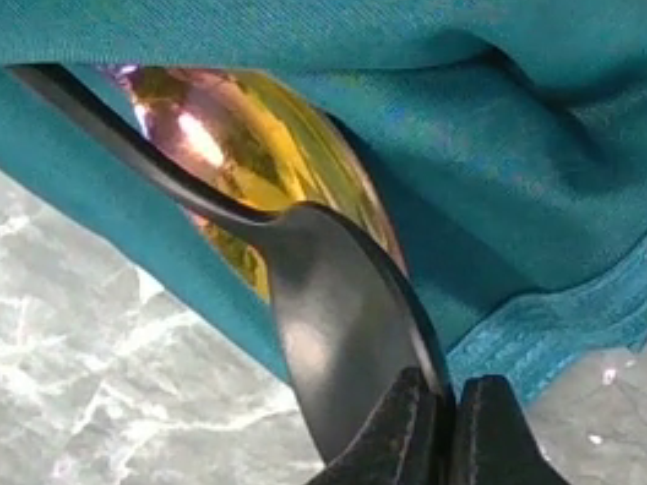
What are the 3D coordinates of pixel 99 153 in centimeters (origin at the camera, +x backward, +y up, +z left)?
(-20.6, 1.6, 4.0)

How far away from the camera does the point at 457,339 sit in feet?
0.627

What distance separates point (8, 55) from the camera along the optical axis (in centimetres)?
17.3

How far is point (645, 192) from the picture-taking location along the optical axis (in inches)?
6.04

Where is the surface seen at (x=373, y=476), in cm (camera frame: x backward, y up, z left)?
(-10.1, -2.2, -0.5)

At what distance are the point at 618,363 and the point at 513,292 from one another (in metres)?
0.033

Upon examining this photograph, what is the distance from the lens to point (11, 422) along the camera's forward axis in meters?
0.290

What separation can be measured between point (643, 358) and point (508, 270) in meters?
0.038

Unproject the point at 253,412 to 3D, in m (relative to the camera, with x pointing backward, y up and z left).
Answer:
(-0.248, -0.039, 0.015)

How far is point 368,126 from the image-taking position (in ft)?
0.535

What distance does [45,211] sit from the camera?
0.784 feet

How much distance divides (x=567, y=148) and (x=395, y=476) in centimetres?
7.4

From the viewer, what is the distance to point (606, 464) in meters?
0.211

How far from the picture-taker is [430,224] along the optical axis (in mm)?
175

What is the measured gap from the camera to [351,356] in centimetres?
16.2

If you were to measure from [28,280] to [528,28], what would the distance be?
14.8 centimetres

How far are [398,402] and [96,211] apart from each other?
10.8 cm

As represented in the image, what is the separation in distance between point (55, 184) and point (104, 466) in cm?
9.5
